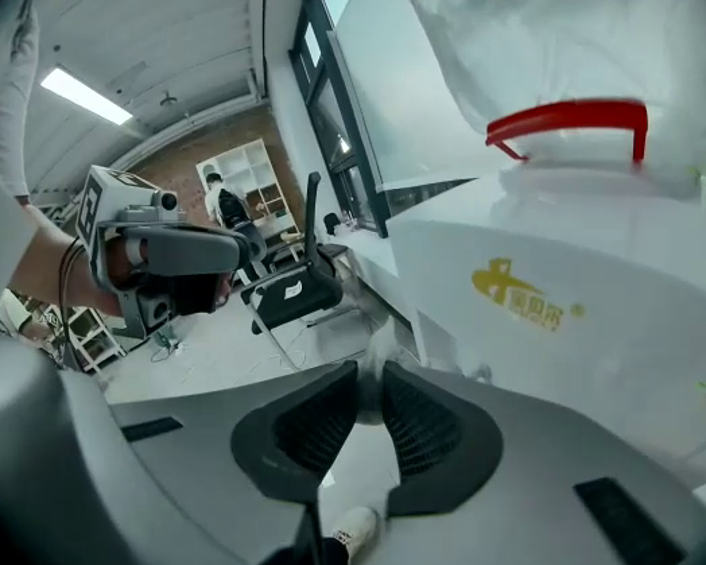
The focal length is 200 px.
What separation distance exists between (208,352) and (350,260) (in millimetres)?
1608

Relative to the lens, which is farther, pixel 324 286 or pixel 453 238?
pixel 324 286

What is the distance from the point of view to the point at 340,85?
1.062m

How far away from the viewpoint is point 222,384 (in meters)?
1.268

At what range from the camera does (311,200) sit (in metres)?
0.823

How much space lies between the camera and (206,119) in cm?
202.6

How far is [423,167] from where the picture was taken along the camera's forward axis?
0.947 meters

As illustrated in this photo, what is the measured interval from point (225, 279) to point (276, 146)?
3.294 m

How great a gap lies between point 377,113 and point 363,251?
0.959 metres

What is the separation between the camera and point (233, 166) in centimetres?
241.8

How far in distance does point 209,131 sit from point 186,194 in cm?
101.0

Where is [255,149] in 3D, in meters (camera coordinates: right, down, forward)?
(-1.445, -1.880, 2.441)

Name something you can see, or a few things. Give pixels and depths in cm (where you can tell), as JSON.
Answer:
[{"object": "black office chair", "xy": [289, 289], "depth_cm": 116.4}, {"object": "red cap", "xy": [570, 126]}]

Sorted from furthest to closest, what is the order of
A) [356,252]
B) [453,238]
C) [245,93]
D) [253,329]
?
[245,93]
[356,252]
[253,329]
[453,238]

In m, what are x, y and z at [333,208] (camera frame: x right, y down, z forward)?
(-0.247, -0.901, 2.379)

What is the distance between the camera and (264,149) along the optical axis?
2484 millimetres

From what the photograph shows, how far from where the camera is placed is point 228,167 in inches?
94.44

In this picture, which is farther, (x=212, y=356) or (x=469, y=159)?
(x=212, y=356)
